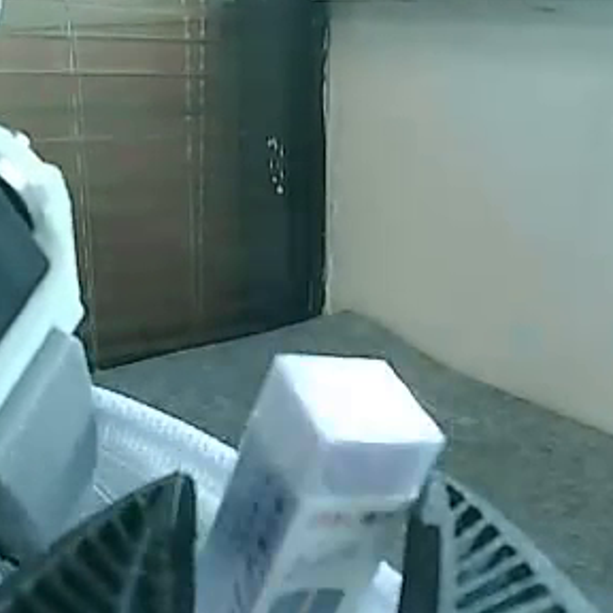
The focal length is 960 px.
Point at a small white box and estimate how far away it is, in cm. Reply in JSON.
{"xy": [341, 448], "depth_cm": 11.4}
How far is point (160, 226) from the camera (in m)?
0.723
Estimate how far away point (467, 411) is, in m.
0.599
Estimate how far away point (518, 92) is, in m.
0.574
